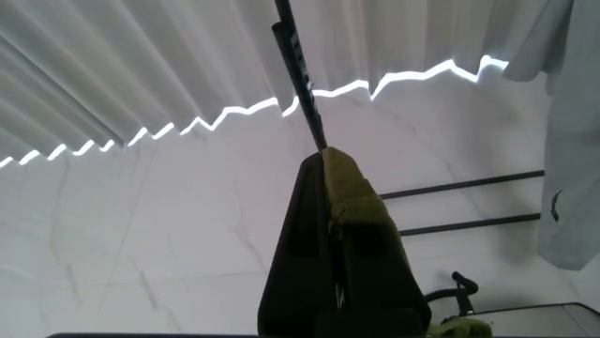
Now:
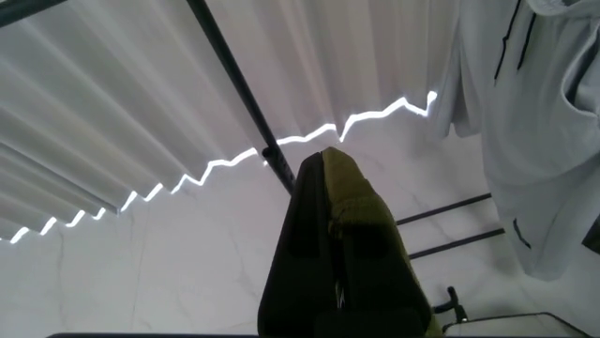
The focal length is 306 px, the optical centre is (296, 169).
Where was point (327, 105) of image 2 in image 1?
[363, 59]
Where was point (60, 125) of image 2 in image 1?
[72, 33]
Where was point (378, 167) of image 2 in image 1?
[410, 131]
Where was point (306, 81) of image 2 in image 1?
[342, 21]
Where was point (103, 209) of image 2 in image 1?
[111, 142]
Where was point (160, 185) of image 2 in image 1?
[171, 124]
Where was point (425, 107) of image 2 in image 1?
[476, 72]
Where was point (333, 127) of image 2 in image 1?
[365, 84]
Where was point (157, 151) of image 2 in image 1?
[171, 84]
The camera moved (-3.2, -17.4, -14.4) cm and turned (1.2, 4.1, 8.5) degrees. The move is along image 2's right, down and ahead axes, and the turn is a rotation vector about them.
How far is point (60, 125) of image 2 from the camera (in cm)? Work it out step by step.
Match in image 1: (72, 33)
Lens distortion: small
Without the rotation = (72, 33) rotated by (-1.2, -4.1, -8.5) degrees = (20, 71)
Disparity in y = 71 - 125 = -54 px
Pixels from centre = 71 - 169 = -98 px
Depth = (focal length * move down - pixels from centre * move ahead) / disparity = (306 * (-17.4) - (-98) * (-14.4)) / (-54) = (-5324.4 - 1411.2) / (-54) = -6735.6 / (-54) = 124.7 cm
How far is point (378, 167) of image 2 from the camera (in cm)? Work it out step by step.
Match in image 1: (410, 131)
Lens distortion: small
Without the rotation = (410, 131) rotated by (-1.2, -4.1, -8.5) degrees = (379, 124)
Disparity in y = 124 - 167 = -43 px
Pixels from centre = 124 - 169 = -45 px
Depth = (focal length * move down - pixels from centre * move ahead) / disparity = (306 * (-17.4) - (-45) * (-14.4)) / (-43) = (-5324.4 - 648) / (-43) = -5972.4 / (-43) = 138.9 cm
